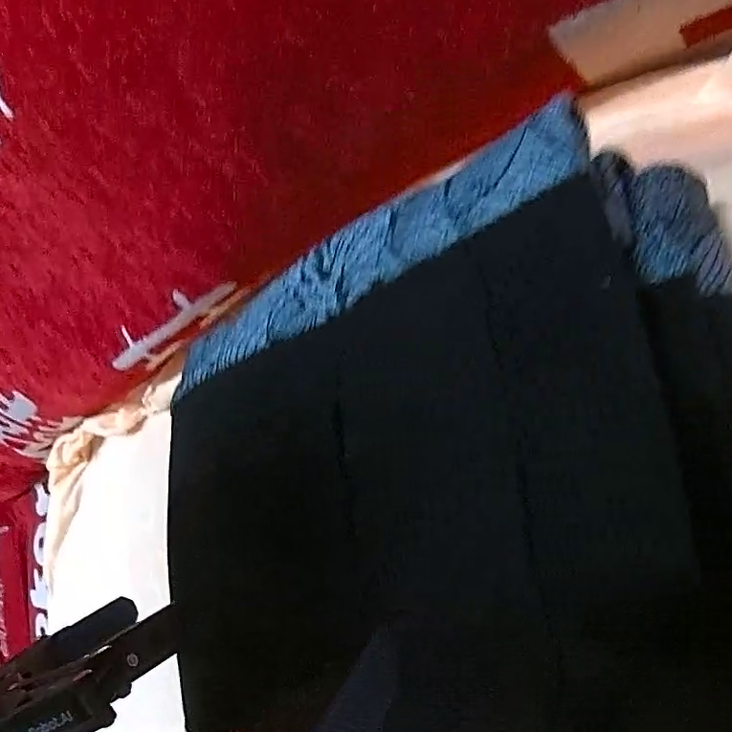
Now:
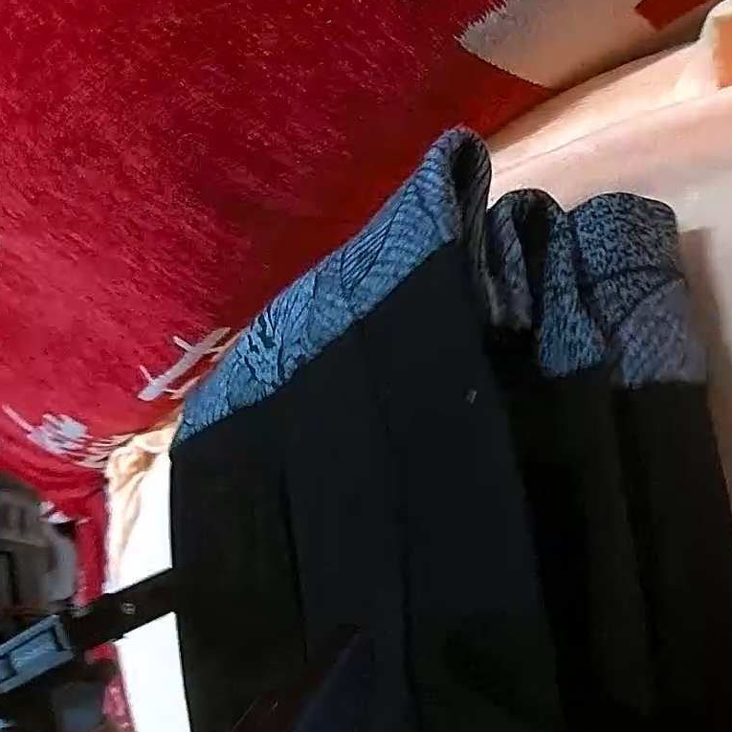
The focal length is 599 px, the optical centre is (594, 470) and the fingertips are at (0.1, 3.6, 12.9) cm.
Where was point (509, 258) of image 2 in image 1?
[614, 194]
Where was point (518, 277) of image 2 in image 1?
[620, 209]
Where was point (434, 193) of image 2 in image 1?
[568, 135]
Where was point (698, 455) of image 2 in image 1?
out of view
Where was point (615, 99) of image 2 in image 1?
[647, 98]
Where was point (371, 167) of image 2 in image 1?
[433, 131]
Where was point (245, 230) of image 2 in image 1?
[288, 180]
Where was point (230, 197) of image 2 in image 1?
[284, 144]
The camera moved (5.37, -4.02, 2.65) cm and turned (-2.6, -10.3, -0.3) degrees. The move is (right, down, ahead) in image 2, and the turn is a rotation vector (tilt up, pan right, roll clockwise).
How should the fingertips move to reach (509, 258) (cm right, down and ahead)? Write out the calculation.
Same point in image 1: (614, 194)
Lens distortion: noticeable, but triangulation still works here
Corrected for the turn = (614, 194) rotated by (2.6, 10.3, 0.3) degrees = (727, 154)
Shift in x = 727 − 509 = 218 px
Pixels from centre = 727 − 594 = 133 px
Depth = (focal length × move right − pixels from centre × move ahead) / shift = (599 × 5.37 − 133 × 2.65) / 218 = (3216.63 − 352.45) / 218 = 2864.18 / 218 = 13.1 cm
Right of the camera ≈ -2.0 cm
Down from the camera ≈ -4.9 cm
Offset = (right, down, depth) − fingertips = (-2.0, -4.9, 13.1) − (0.1, 3.6, 12.9) = (-2.1, -8.5, 0.2) cm
Between the fingers? no
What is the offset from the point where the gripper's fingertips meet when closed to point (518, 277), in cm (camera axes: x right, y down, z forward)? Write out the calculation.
Same point in image 1: (620, 209)
Lens distortion: noticeable, but triangulation still works here
Corrected for the turn = (620, 209) rotated by (2.6, 10.3, 0.3) degrees = (733, 169)
Shift in x = 733 − 518 = 215 px
Pixels from centre = 733 − 594 = 139 px
Depth = (focal length × move right − pixels from centre × move ahead) / shift = (599 × 5.37 − 139 × 2.65) / 215 = (3216.63 − 368.35) / 215 = 2848.28 / 215 = 13.2 cm
Right of the camera ≈ -1.8 cm
Down from the camera ≈ -4.5 cm
Offset = (right, down, depth) − fingertips = (-1.8, -4.5, 13.2) − (0.1, 3.6, 12.9) = (-1.9, -8.1, 0.3) cm
Between the fingers? no
